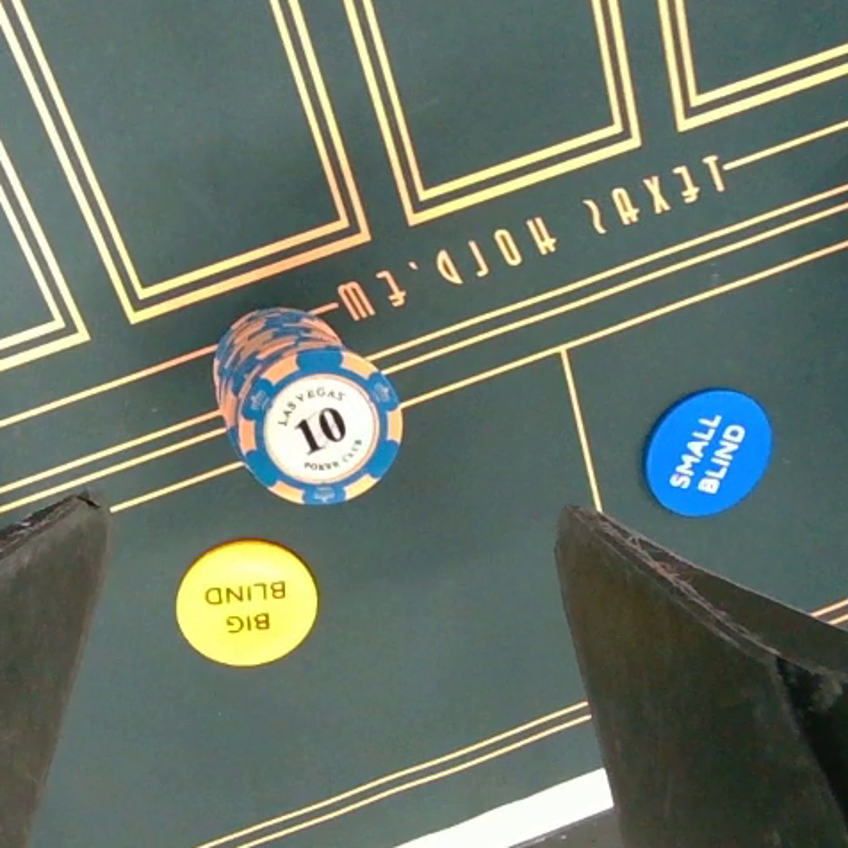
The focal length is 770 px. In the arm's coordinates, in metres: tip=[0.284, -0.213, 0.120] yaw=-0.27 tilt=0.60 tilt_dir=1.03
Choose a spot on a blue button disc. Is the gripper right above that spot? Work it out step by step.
Blue button disc: pixel (713, 439)
Where the gripper would land: (306, 448)
Gap right in the picture ≈ 0.155 m
Gap up in the picture ≈ -0.027 m
Picture right, in the arm's axes = (cos(yaw), sin(yaw)) = (cos(-0.27), sin(-0.27)) = (0.964, -0.267)
Picture up, in the arm's axes = (-sin(yaw), cos(yaw)) = (0.267, 0.964)
Move = gap right × picture right + gap up × picture up = 0.155 × (0.964, -0.267) + (-0.027) × (0.267, 0.964) = (0.142, -0.067) m
Goal = tip + move = (0.284, -0.213) + (0.142, -0.067) = (0.426, -0.280) m
Distance to move = √(0.142² + (-0.067)²) = 0.157 m
Lined up (within 0.02 m)? 0.157 ≥ 0.02, so no
